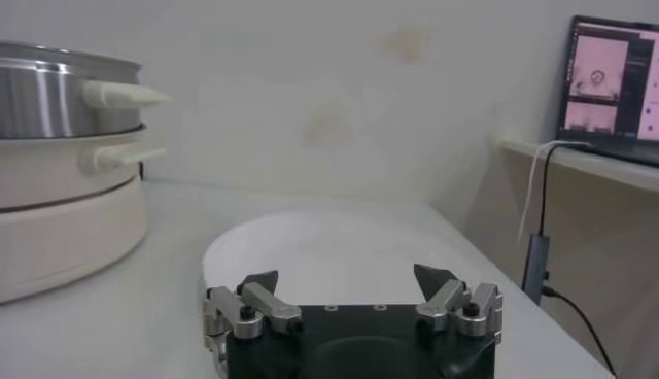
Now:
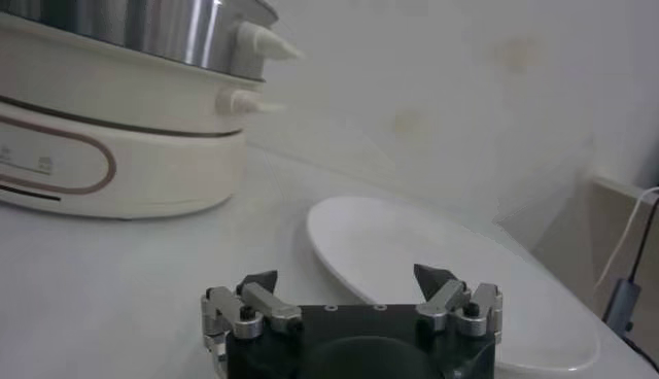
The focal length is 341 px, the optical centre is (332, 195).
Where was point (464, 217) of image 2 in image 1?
[394, 206]
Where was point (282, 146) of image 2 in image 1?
[205, 177]
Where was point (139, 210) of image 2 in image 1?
[22, 288]
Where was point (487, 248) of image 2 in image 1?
[402, 236]
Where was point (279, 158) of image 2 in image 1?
[204, 189]
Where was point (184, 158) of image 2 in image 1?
[61, 225]
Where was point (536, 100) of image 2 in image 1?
[434, 83]
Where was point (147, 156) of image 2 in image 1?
[14, 234]
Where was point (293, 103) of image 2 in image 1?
[206, 133]
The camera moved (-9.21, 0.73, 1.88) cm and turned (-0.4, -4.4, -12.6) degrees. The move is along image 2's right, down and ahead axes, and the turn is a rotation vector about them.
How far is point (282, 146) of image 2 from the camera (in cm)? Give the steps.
Match in image 1: (205, 177)
Lens distortion: small
Without the rotation = (205, 177) rotated by (0.4, 4.4, 12.6) degrees = (241, 151)
Disparity in x = 241 - 282 = -41 px
Pixels from centre = 241 - 332 = -91 px
Depth = (focal length · move right - pixels from centre · move ahead) / disparity = (341 · (-9.21) - (-91) · 1.88) / (-41) = (-3140.61 - (-171.08)) / (-41) = -2969.53 / (-41) = 72.4 cm
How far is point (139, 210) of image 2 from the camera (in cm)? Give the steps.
Match in image 1: (22, 288)
Lens distortion: small
Without the rotation = (22, 288) rotated by (0.4, 4.4, 12.6) degrees = (56, 217)
Disparity in x = 56 - 139 = -83 px
Pixels from centre = 56 - 332 = -276 px
Depth = (focal length · move right - pixels from centre · move ahead) / disparity = (341 · (-9.21) - (-276) · 1.88) / (-83) = (-3140.61 - (-518.88)) / (-83) = -2621.73 / (-83) = 31.6 cm
